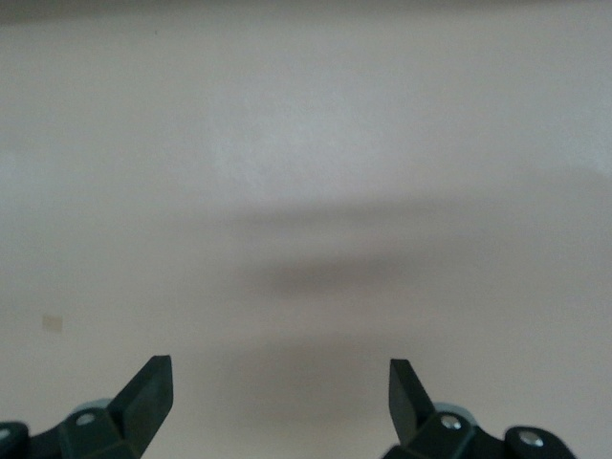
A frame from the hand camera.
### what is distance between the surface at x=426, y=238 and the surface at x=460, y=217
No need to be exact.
6cm

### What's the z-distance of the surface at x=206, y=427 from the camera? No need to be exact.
58cm

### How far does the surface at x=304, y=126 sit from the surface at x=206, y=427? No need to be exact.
49cm

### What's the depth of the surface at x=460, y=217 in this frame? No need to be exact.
53cm

